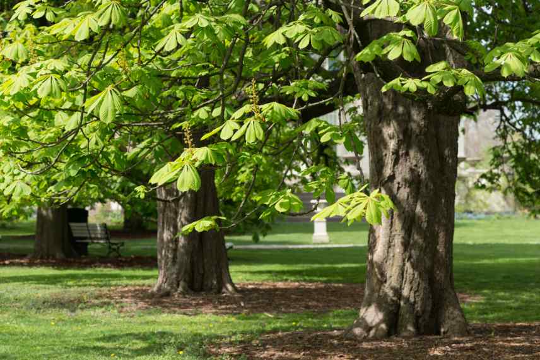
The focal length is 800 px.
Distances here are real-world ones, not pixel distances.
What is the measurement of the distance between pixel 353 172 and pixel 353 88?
41894 millimetres

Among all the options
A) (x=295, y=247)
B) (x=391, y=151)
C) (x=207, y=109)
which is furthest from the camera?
(x=295, y=247)

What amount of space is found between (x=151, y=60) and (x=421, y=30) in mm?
2362

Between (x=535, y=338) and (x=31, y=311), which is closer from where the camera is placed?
(x=535, y=338)

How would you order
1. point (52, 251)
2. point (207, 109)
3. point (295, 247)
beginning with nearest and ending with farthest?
point (207, 109)
point (52, 251)
point (295, 247)

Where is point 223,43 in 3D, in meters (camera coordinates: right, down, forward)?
(-0.39, -1.13, 6.66)

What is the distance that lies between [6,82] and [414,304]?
186 inches

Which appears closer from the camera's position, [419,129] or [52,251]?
[419,129]

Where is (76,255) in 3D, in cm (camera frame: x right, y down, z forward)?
(-549, 214, 2266)

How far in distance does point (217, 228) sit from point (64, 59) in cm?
174

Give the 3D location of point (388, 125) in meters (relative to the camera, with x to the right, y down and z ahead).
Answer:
(1.24, -0.57, 8.30)

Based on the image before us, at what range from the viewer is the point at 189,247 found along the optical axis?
1331cm

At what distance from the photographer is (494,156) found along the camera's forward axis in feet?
54.2

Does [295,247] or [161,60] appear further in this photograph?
[295,247]

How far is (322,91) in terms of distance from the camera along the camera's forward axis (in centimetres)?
1284

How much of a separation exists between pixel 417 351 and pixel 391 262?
40.2 inches

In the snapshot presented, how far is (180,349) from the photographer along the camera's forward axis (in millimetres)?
8195

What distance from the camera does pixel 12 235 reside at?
3684cm

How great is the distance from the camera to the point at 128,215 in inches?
838

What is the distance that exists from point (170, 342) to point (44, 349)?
4.32ft

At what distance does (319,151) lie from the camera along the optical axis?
14.1m

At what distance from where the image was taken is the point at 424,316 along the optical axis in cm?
839

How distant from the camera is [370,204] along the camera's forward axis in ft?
14.0
